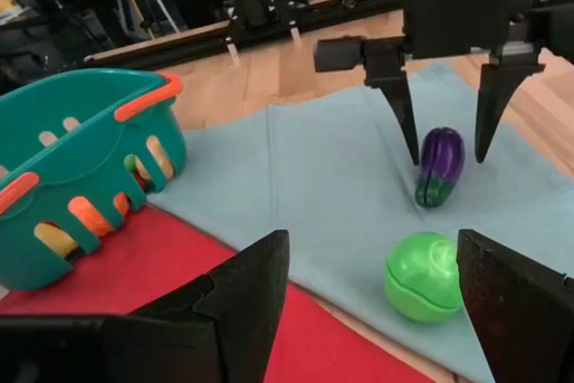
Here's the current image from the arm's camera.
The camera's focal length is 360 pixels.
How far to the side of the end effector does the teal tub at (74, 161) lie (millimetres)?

left 206 mm

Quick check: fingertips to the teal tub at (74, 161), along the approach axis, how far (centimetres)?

15.5 cm

